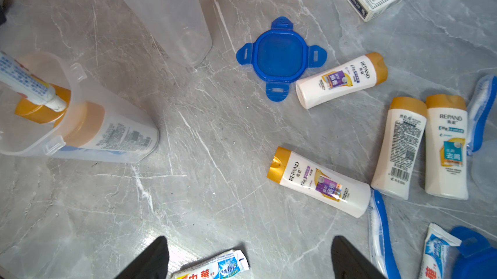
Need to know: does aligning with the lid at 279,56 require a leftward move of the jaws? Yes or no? no
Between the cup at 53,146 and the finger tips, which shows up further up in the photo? the cup at 53,146
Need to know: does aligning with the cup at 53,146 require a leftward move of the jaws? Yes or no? yes
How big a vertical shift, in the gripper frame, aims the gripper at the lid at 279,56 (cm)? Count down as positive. -5.6
